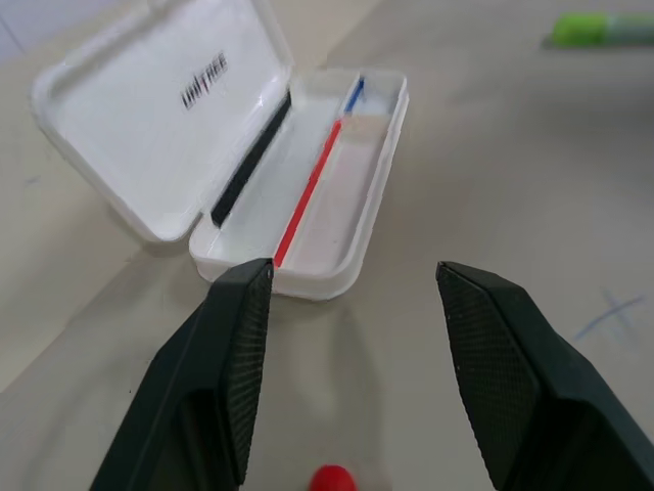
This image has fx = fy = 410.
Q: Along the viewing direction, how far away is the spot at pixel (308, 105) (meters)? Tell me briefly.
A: I'd estimate 0.295 m.
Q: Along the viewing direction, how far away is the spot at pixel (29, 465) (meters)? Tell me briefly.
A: I'd estimate 0.151 m.
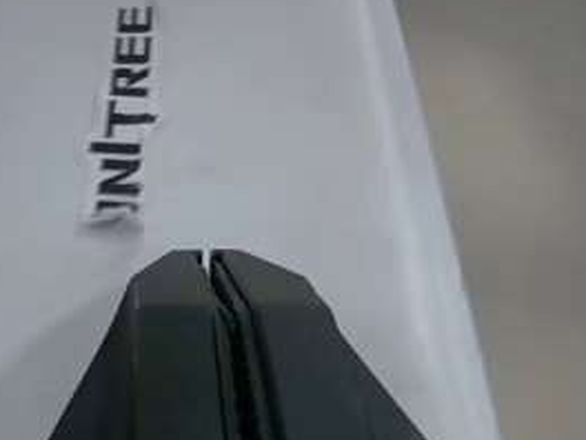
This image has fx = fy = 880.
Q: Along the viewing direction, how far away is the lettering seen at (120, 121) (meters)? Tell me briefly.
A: I'd estimate 0.124 m.
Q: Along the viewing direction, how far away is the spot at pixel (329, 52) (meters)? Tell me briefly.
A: I'd estimate 0.135 m.
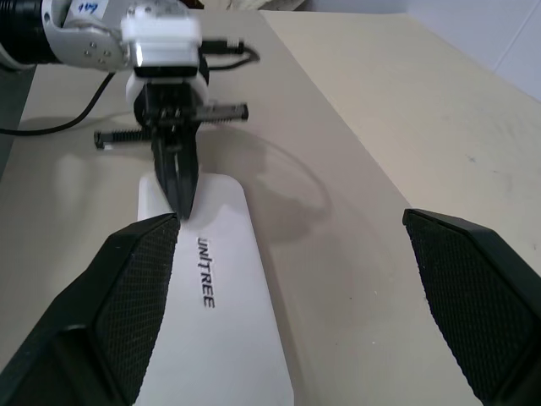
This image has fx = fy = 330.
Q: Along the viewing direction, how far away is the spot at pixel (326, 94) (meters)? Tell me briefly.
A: I'd estimate 0.476 m.
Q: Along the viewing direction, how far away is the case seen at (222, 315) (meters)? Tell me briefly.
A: I'd estimate 0.217 m.
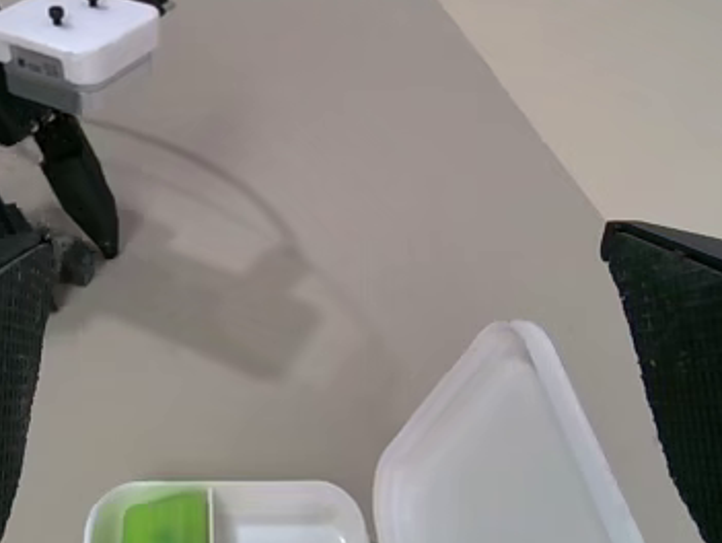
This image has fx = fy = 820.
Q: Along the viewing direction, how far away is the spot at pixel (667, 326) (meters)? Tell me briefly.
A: I'd estimate 0.093 m.
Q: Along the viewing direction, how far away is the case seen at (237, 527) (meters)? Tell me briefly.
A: I'd estimate 0.270 m.
